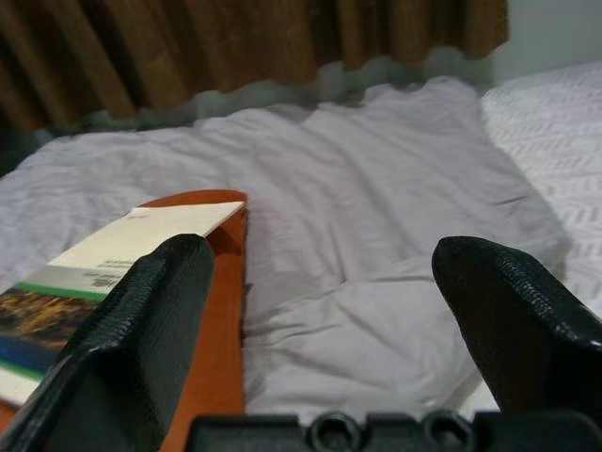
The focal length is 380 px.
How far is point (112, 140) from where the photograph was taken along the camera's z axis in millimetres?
1060

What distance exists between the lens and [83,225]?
0.751 m

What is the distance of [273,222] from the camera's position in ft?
2.094

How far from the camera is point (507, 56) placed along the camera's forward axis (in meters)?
0.933

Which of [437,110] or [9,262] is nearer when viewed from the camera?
[9,262]

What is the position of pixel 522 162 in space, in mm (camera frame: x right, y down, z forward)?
(380, -104, 651)

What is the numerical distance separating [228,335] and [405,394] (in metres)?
0.159

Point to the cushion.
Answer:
(212, 312)

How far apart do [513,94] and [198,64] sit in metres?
0.783

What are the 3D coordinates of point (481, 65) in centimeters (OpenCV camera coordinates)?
(44.3, -38.8, 93.4)

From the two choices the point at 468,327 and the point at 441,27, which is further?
the point at 441,27

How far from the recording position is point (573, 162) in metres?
0.617

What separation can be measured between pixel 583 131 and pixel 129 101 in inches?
40.88

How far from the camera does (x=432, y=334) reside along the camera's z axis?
13.11 inches

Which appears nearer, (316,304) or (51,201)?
(316,304)

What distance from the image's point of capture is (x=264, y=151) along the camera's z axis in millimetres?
868

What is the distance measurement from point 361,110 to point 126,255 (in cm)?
66.4

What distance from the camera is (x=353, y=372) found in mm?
316
